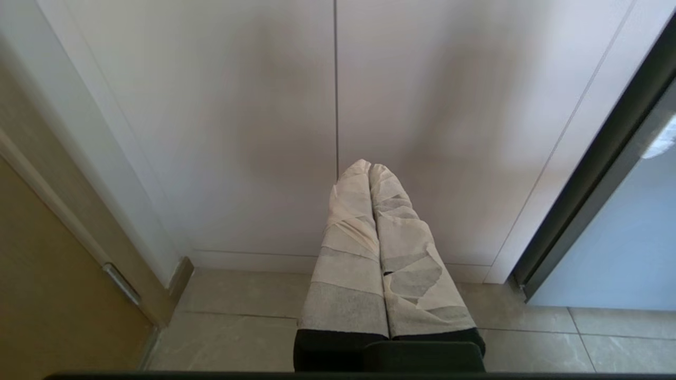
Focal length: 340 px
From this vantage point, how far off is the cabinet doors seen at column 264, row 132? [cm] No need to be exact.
75 centimeters or so.
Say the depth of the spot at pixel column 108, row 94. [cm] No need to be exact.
It's about 69 centimeters away.
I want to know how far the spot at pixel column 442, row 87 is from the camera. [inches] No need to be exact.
It's about 26 inches away.
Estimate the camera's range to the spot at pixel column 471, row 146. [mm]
It's roughly 745 millimeters from the lens.
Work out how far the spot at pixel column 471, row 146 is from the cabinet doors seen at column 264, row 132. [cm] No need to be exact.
About 44 centimeters, straight-line.
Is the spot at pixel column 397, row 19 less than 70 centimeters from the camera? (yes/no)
Yes.
